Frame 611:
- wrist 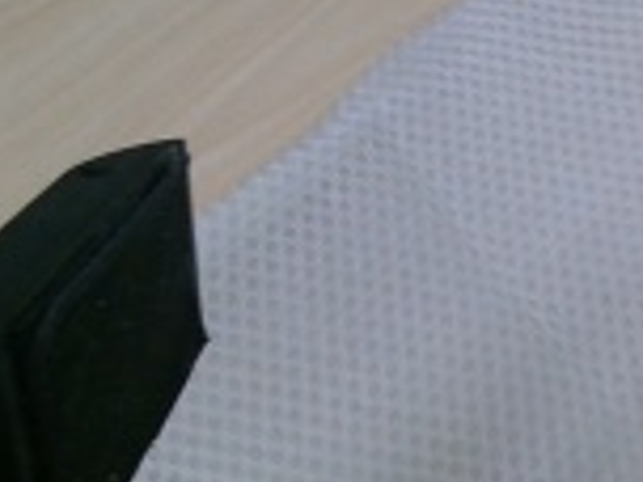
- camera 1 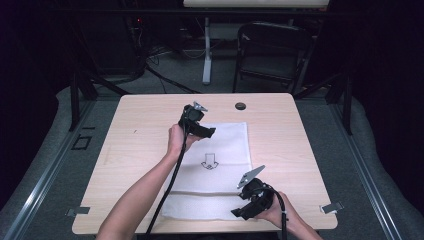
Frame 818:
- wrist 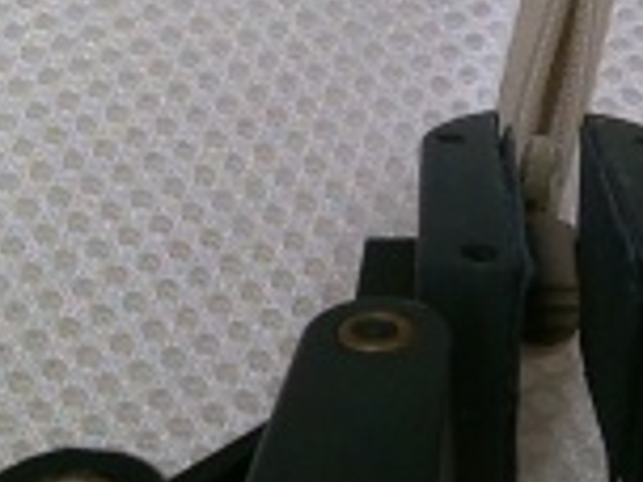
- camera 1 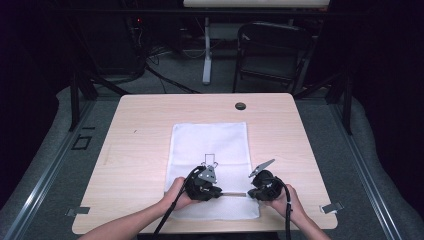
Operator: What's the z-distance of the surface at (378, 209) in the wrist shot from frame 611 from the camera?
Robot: 21 cm.
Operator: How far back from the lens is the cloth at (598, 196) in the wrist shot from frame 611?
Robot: 20 cm.
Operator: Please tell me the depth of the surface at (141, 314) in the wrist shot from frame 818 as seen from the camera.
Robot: 12 cm.
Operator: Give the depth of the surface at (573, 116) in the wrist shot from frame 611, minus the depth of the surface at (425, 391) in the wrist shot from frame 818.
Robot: 15 cm.
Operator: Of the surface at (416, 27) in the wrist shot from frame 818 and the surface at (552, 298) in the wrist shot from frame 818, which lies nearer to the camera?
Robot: The surface at (552, 298) in the wrist shot from frame 818.
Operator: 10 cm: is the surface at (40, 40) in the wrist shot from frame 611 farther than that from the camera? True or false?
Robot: True.
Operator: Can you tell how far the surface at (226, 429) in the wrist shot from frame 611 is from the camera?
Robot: 20 cm.
